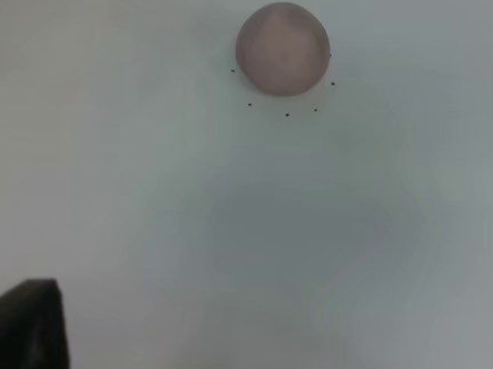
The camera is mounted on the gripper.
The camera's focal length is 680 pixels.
from the fingertips, is the peach at pixel [285, 46] under 0.3 m away Answer: Nope
